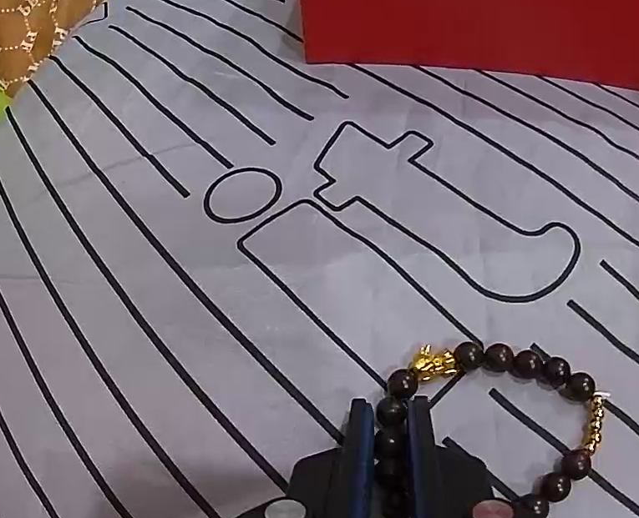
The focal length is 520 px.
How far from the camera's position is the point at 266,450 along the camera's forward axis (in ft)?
0.403

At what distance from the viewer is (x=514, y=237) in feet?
0.500

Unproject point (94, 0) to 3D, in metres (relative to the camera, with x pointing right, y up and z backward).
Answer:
(-0.166, 0.184, -0.310)

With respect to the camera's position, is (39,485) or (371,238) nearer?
(39,485)

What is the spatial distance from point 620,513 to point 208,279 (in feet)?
0.437

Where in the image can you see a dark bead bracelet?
(522, 362)

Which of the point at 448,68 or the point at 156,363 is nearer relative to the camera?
the point at 156,363

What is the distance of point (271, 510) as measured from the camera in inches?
2.90

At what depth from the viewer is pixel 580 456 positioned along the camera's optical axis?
0.359 ft

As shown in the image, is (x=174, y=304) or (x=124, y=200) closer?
(x=174, y=304)

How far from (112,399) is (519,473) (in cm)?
11.1

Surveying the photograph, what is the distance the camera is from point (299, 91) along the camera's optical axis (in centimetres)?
20.3

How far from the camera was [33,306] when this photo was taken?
152 millimetres

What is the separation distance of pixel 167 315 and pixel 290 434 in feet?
0.168

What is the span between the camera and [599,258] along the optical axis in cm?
14.5

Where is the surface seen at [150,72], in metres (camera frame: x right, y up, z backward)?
(-0.081, 0.087, -0.222)

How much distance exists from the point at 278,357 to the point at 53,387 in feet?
0.231

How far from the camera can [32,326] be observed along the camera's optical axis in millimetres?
148
